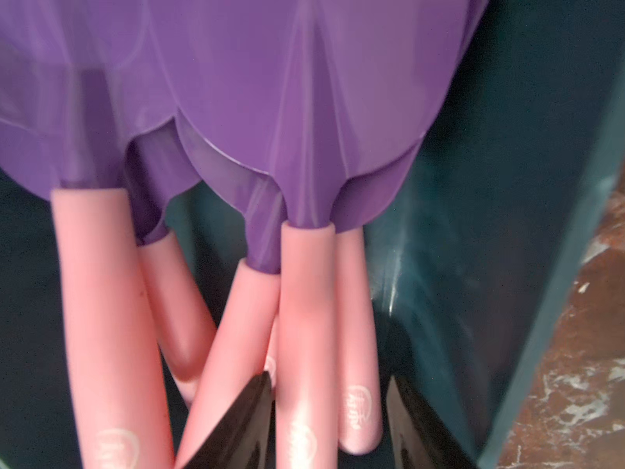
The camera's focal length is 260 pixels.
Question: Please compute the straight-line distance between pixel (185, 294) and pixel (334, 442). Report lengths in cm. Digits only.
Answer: 7.7

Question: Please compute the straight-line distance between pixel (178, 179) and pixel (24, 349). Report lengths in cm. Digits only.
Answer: 8.0

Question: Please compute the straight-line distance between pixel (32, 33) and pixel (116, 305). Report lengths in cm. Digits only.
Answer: 6.9

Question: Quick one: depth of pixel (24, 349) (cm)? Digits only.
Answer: 9.9

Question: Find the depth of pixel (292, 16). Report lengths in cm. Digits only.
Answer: 6.4

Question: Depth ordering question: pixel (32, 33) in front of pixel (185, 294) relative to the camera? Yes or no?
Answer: Yes.

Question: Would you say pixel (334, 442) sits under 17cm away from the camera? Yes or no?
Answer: Yes.

